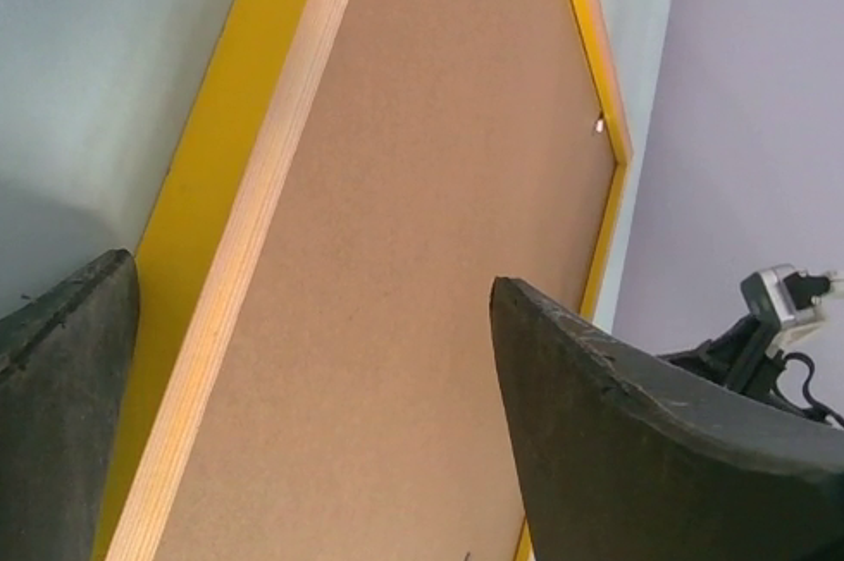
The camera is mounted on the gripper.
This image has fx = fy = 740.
side offset the yellow rail located at (228, 169): Left: 1.8 centimeters.
the board located at (434, 221) L/R: Right.
the yellow rail located at (228, 169) depth value: 15.1 centimeters.
